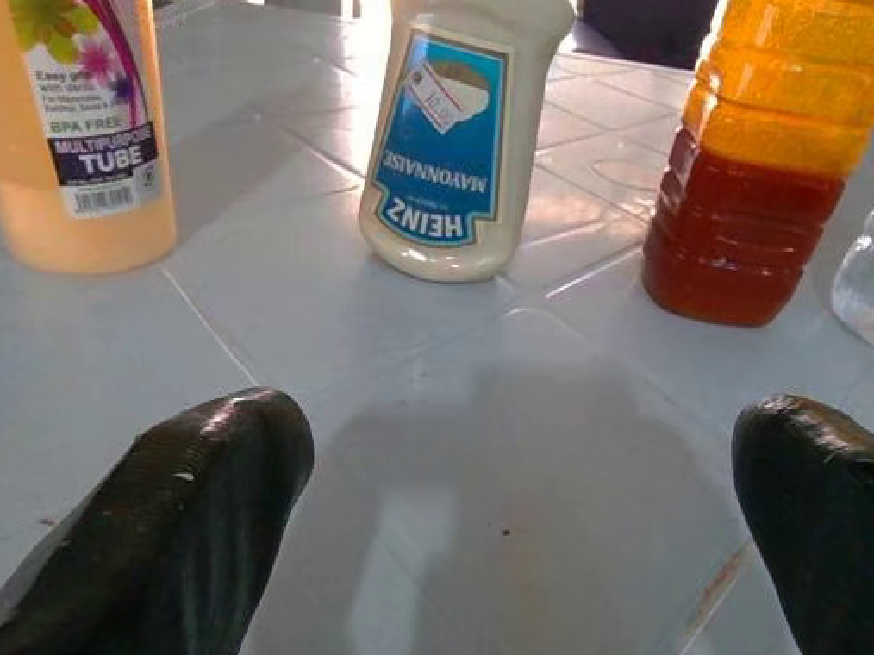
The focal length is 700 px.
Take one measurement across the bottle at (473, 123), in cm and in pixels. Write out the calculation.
Physical size ≈ 5.2 cm
Edge pixels: (381, 110), (536, 132)
Size in the image = √((536 - 381)² + (132 - 110)²) = 157 px
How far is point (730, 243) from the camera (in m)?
0.256
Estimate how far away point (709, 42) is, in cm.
24.8
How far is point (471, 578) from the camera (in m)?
0.155
